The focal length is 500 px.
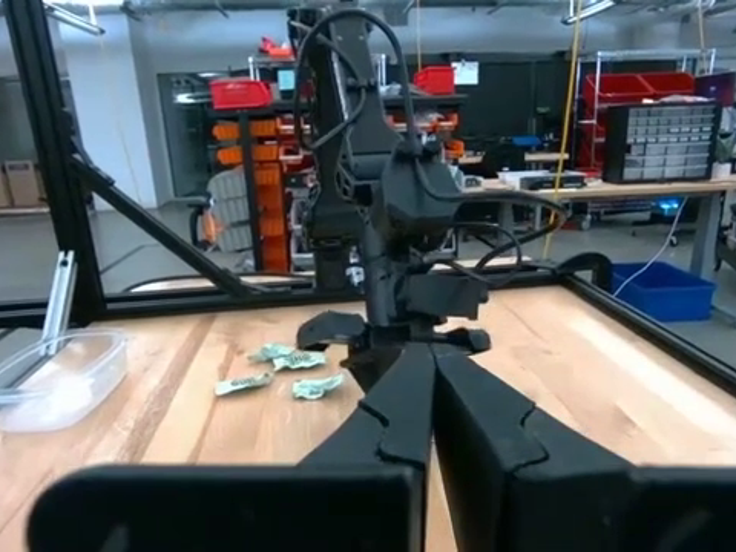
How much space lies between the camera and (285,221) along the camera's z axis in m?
2.546

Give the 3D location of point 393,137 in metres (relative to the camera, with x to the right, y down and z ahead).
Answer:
(0.024, -0.133, 0.476)

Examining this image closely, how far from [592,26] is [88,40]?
4590 millimetres

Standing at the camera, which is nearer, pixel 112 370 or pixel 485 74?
pixel 112 370

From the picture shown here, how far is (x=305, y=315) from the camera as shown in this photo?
27.61 inches

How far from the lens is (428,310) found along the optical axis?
0.400 metres

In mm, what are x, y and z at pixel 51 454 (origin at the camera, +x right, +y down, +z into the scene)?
(-265, 150, 417)

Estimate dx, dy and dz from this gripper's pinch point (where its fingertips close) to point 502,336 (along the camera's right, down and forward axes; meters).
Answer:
(0.150, 0.055, 0.490)

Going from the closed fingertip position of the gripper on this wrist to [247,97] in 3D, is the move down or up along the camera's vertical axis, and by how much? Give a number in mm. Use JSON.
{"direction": "up", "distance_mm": 858}

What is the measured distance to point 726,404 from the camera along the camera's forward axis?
0.442 meters

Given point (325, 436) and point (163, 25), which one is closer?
point (325, 436)

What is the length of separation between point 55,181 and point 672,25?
5460mm

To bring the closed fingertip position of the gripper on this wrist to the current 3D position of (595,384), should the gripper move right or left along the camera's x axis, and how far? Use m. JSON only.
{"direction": "right", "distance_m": 0.212}

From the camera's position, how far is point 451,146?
2.212 m

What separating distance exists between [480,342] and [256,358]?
26.3 cm

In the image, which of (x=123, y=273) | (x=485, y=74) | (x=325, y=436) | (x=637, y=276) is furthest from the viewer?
(x=485, y=74)

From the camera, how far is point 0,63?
15.081ft

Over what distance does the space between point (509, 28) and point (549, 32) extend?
1.249ft

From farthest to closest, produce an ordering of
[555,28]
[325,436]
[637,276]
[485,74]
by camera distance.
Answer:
[555,28]
[485,74]
[637,276]
[325,436]

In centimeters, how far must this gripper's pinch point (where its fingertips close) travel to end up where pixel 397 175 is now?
29.2

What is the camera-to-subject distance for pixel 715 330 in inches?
95.24

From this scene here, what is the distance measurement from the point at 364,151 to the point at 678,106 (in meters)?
2.408

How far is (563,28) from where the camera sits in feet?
14.637

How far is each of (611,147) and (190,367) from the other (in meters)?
2.405

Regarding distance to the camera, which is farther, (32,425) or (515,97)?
(515,97)

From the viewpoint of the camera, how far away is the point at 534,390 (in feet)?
1.574

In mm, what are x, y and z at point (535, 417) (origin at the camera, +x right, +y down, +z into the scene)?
(23, 20, 68)
